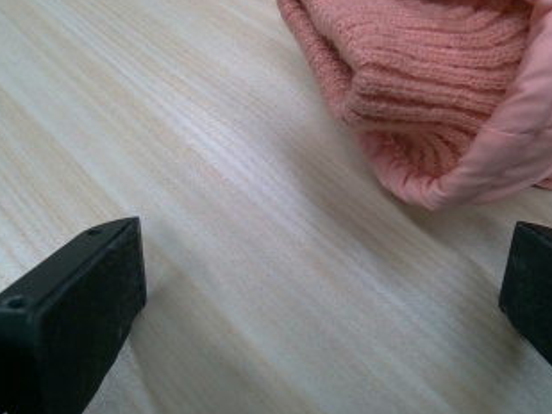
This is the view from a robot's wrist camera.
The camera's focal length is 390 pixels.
How far is the pale wooden table at pixel (129, 106) from the pink glove at pixel (476, 90), in cm? Just the number. -> 10.4
The pink glove at pixel (476, 90) — depth, in cm? Just the number. -> 7.3
Find the distance between the pale wooden table at pixel (129, 106) and the camera. Give it in cm. Just the number. -> 12.9
Quick one: depth of the point at (536, 127), in cm? Just the number. -> 6.8
Tell me: the point at (258, 132) or the point at (234, 327), which is nearer the camera? -> point at (234, 327)
Let me know the depth of the point at (345, 140). Give it in cm. Just the number. -> 12.1
Is the camera more than 4.8 cm away from the point at (383, 272)? -> Yes.
Depth-wise, which is further back, the point at (431, 59) or the point at (331, 211)? -> point at (331, 211)
